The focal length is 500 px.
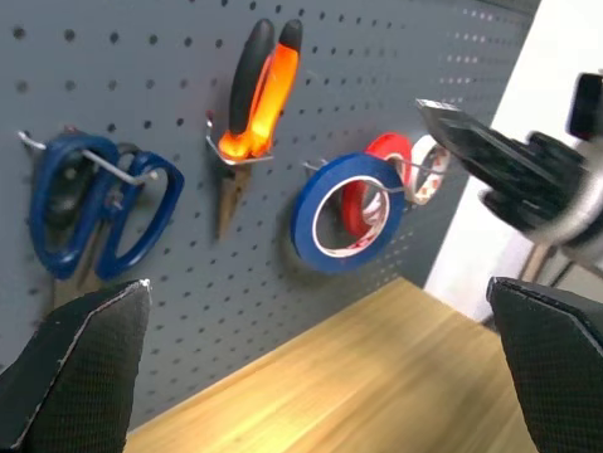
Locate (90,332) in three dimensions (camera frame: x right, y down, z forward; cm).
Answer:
(-3.2, 1.6, 7.4)

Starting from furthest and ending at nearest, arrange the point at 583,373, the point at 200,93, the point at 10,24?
1. the point at 200,93
2. the point at 10,24
3. the point at 583,373

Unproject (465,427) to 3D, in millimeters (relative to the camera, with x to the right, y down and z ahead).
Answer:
(172, 212, 522)

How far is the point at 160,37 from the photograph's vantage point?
0.277 meters

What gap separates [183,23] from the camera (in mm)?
284

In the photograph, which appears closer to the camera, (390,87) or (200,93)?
(200,93)

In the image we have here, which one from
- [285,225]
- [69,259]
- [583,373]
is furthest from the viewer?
[285,225]

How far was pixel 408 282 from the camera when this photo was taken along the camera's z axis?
74.3 cm

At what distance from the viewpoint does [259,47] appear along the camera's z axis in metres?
0.295

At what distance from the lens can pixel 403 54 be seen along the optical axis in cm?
47.2

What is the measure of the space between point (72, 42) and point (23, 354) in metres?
0.216

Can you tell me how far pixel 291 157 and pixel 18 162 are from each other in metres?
0.212

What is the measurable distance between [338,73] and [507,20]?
31.2 centimetres

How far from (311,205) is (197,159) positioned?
13.3cm

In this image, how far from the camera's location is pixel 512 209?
358 millimetres

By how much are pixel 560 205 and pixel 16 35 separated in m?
0.330

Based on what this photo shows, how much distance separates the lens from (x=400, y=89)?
19.42 inches

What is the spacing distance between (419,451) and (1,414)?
0.487m

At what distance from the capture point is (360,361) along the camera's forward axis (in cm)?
56.8

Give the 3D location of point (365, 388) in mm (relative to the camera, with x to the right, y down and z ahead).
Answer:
(68, 175, 531)

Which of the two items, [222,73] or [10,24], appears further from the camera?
[222,73]

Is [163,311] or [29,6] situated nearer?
[29,6]

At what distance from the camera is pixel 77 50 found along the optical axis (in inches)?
9.60
